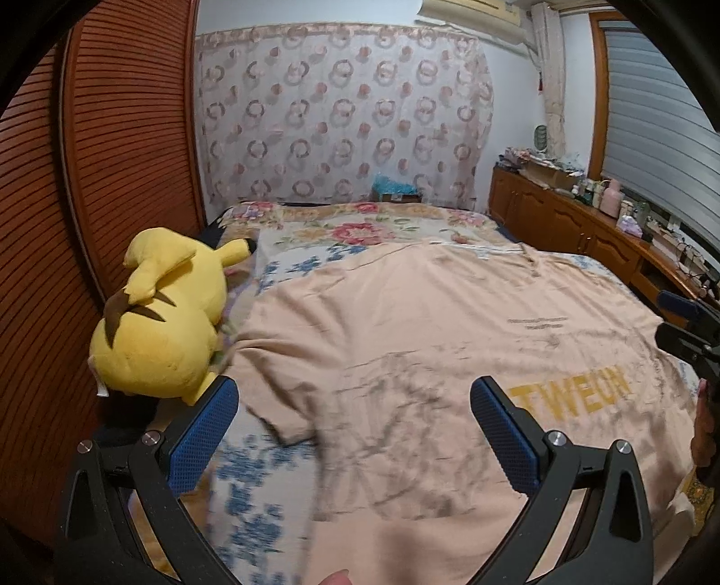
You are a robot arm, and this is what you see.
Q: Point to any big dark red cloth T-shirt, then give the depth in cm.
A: big dark red cloth T-shirt not visible
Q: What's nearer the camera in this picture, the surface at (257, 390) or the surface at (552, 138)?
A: surface at (257, 390)
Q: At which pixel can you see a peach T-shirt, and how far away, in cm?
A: (428, 324), 26.8 cm
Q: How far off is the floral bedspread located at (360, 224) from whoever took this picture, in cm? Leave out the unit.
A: 120.2
